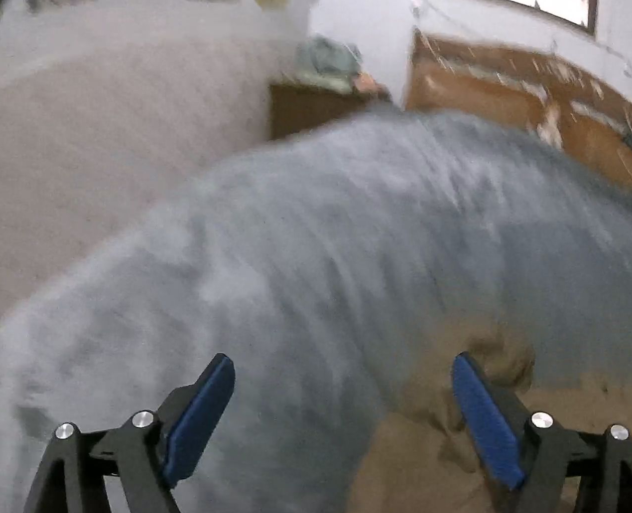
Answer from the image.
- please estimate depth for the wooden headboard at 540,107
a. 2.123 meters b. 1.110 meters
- b. 1.110 meters
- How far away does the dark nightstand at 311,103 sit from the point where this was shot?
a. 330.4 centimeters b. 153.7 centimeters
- b. 153.7 centimeters
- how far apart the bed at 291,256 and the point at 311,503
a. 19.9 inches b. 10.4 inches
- b. 10.4 inches
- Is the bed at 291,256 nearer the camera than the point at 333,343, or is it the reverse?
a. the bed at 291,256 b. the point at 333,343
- b. the point at 333,343
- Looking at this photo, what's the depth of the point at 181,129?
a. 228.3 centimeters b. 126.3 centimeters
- b. 126.3 centimeters
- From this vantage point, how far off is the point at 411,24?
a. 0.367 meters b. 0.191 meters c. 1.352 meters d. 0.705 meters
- c. 1.352 meters
